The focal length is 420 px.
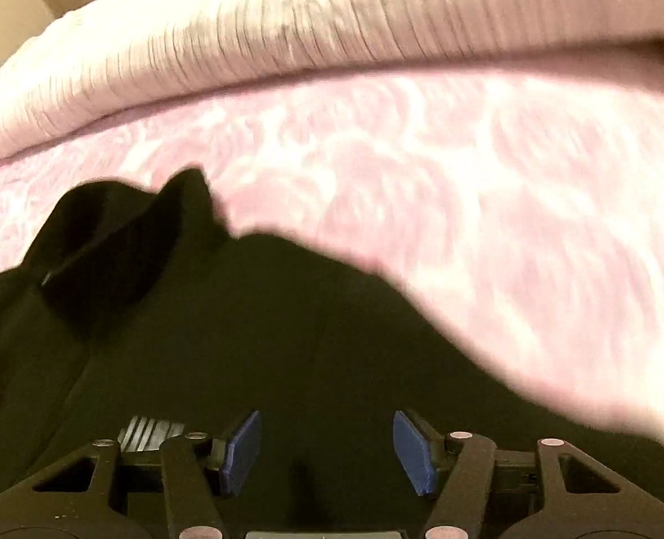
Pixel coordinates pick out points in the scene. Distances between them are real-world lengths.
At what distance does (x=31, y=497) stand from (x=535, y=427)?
8.42 inches

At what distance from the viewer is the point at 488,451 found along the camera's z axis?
82mm

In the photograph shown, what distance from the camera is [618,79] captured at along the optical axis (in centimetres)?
33.9

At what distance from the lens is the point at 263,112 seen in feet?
1.48

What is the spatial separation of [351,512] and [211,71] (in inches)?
18.44

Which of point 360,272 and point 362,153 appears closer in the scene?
point 360,272

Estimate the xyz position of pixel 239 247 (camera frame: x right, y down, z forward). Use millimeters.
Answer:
(-72, -18, 321)

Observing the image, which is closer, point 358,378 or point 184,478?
point 184,478

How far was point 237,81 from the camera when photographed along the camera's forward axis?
45.9 cm

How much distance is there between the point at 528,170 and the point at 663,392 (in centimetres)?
20.2

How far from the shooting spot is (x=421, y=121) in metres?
0.38

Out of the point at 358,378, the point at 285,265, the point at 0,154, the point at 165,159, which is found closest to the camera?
the point at 358,378

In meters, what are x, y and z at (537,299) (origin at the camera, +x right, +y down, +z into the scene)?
(0.134, 0.017, 0.249)

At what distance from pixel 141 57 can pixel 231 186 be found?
0.25 meters

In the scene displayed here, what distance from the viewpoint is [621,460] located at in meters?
0.17

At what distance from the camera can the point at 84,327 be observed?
31.3 cm

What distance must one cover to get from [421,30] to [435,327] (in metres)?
0.28

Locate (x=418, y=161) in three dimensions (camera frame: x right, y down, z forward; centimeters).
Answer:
(7.4, -9.4, 34.7)

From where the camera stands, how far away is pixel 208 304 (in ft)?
0.96

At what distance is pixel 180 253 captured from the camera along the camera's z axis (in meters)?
0.33

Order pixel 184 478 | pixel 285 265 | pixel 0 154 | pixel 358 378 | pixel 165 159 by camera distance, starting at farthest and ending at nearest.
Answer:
pixel 0 154 → pixel 165 159 → pixel 285 265 → pixel 358 378 → pixel 184 478

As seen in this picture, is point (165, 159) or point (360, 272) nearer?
point (360, 272)

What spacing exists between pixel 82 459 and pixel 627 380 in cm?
27.0
